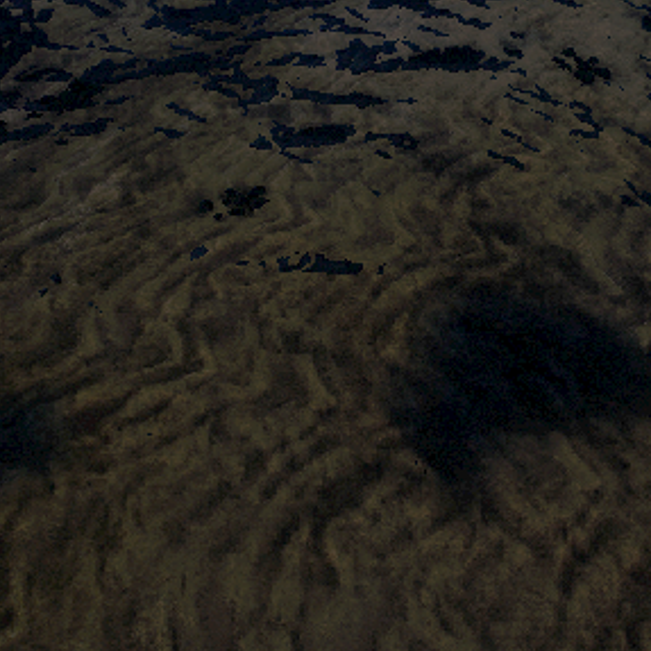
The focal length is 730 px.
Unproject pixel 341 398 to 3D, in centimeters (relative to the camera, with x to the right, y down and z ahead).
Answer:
(11, 36, 400)

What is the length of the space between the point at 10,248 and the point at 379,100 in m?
3.20

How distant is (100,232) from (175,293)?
1.02m

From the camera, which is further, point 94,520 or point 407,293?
point 407,293

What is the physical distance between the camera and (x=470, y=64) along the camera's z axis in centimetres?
667

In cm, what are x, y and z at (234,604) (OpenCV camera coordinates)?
(-34, 111, 327)

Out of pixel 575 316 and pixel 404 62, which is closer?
pixel 575 316

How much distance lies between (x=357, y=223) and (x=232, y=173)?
1.27 m

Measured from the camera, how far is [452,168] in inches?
216

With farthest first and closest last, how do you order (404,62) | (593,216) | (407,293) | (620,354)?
(404,62) → (593,216) → (407,293) → (620,354)

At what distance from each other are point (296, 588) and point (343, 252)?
2.26 m

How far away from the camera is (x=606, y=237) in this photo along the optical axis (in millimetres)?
4893

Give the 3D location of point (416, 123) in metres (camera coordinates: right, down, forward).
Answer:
(0.78, -1.74, 6.01)

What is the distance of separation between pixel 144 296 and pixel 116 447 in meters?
1.17

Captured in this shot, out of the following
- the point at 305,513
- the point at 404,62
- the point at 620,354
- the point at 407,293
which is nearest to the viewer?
the point at 305,513

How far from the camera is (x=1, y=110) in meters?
8.00

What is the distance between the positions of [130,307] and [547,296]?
8.52 feet

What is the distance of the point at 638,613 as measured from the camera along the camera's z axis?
3.16 meters

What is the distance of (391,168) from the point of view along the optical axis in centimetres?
558

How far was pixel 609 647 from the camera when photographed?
3.05 meters

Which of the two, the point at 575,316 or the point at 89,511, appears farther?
the point at 575,316

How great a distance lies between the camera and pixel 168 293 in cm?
475

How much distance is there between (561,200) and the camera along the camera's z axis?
16.9 ft
